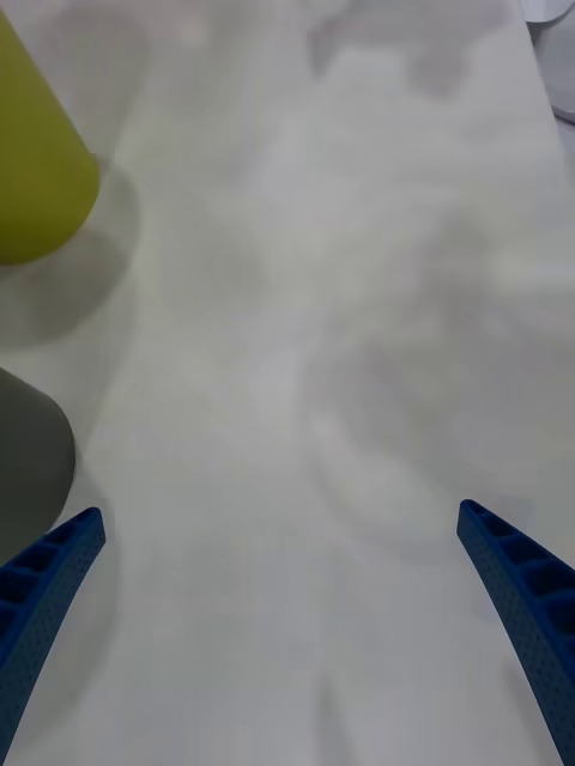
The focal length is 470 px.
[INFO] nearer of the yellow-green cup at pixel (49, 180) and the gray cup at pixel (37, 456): the gray cup
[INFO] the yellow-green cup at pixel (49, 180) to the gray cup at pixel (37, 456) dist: 247 mm
